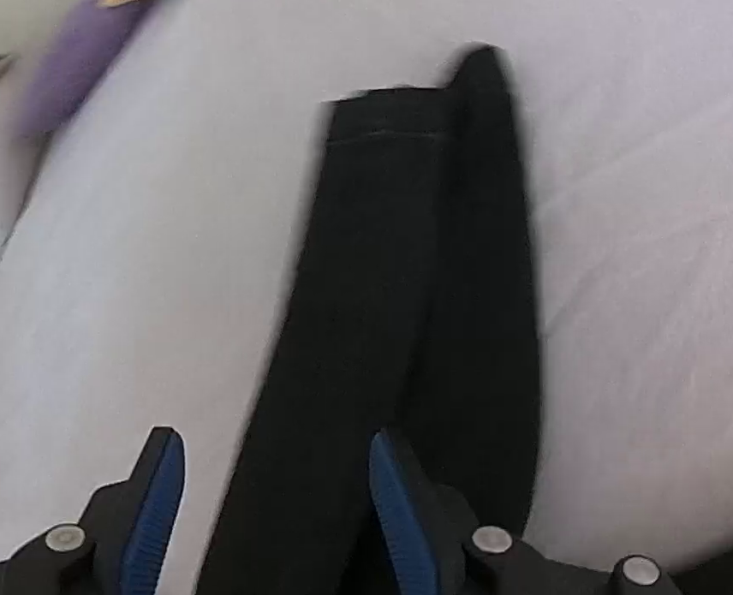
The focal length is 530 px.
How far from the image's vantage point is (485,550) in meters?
0.076

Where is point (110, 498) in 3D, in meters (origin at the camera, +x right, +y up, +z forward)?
(-0.045, -0.037, 0.082)

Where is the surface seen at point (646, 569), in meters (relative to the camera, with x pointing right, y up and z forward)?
(0.048, -0.043, 0.069)

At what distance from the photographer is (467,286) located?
16.7cm

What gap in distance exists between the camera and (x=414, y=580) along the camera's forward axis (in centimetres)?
7.9

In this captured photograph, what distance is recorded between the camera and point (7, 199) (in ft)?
2.563

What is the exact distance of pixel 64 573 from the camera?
0.059 m

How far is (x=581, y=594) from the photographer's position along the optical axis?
7.0 centimetres

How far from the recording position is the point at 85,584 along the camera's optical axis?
0.202ft

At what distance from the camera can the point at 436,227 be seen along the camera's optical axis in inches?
7.10

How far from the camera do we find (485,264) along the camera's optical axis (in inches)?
6.62
